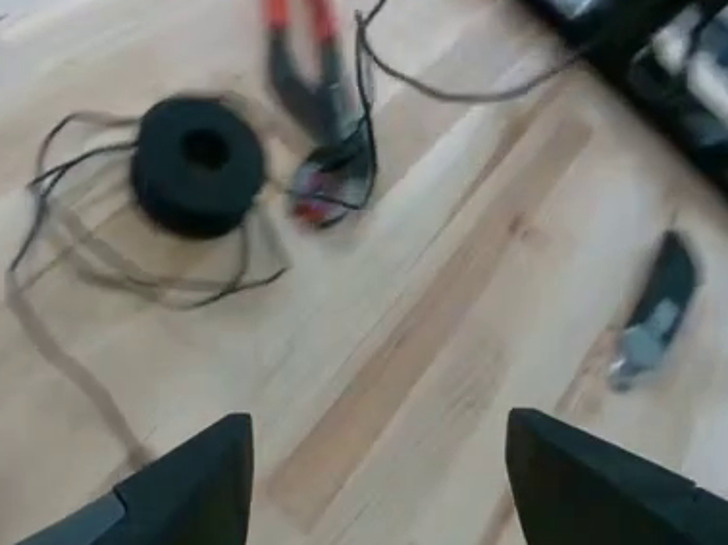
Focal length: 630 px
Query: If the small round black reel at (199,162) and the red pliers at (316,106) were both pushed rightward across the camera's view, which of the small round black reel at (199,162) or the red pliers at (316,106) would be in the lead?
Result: The red pliers
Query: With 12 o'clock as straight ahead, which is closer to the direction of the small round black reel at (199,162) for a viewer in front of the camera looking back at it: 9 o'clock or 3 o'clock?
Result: 3 o'clock
